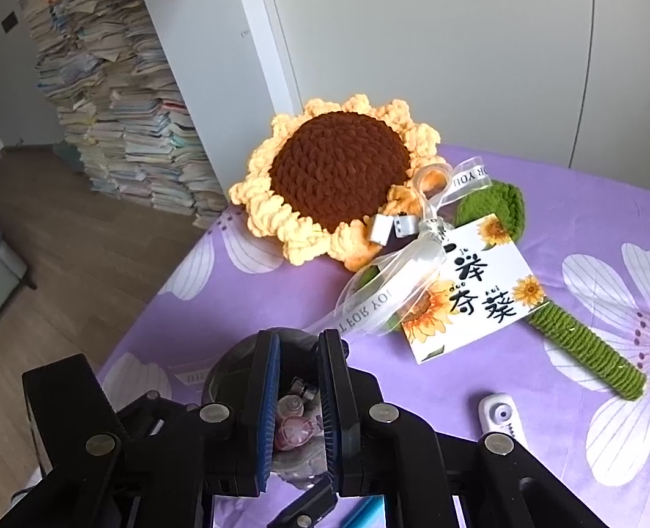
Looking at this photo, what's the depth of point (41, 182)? Depth: 178.6 centimeters.
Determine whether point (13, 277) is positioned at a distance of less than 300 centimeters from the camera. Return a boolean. true
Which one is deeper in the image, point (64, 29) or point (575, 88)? Probably point (64, 29).
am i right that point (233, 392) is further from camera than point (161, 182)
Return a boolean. false
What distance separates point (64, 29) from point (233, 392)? Best guess: 130.3 centimeters.
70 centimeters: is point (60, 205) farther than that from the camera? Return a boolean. true
